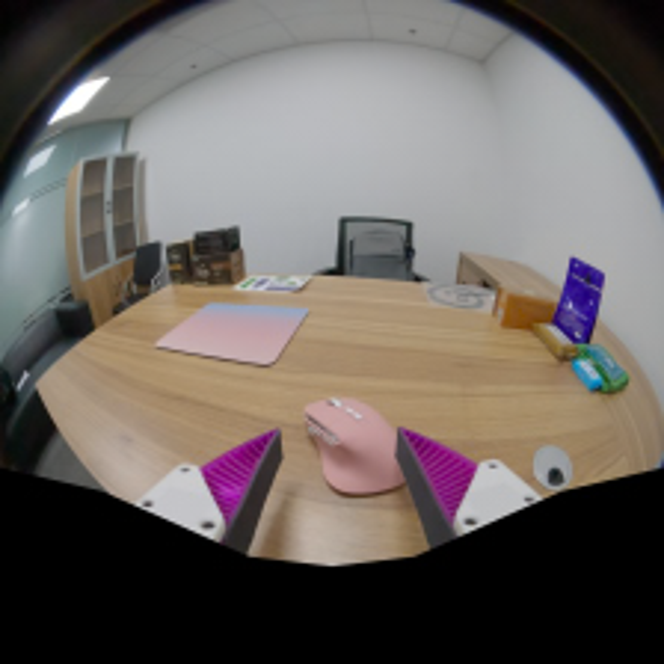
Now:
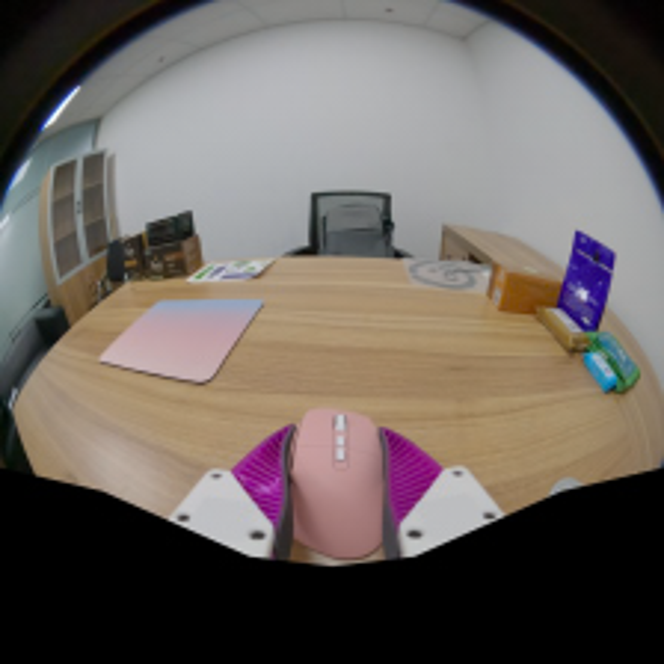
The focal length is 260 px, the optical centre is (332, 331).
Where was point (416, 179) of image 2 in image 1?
[436, 208]
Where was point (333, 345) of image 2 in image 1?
[369, 344]
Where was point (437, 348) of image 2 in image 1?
[448, 350]
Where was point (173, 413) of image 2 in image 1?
[242, 385]
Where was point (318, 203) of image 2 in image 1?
[346, 227]
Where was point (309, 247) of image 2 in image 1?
[336, 268]
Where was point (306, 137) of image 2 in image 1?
[336, 163]
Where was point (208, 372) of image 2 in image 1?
[271, 357]
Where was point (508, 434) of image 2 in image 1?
[501, 409]
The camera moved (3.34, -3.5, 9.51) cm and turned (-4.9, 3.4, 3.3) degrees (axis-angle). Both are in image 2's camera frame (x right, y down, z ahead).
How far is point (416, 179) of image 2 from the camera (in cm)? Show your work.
Same point in image 1: (436, 208)
Lens distortion: too large to triangulate
Depth by eye ≈ 140.9 cm
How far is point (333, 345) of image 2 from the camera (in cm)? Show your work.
Same point in image 1: (369, 344)
Lens distortion: small
Corrected for the turn = (369, 344) rotated by (4.9, -3.4, -3.3) degrees = (353, 320)
Shift in y = 320 - 345 = -25 px
Pixels from centre = 320 - 331 = -11 px
Depth = (focal length * move down - pixels from centre * move ahead) / shift = (260 * (-3.5) - (-11) * 9.51) / (-25) = (-910 - (-104.61)) / (-25) = -805.39 / (-25) = 32.2 cm
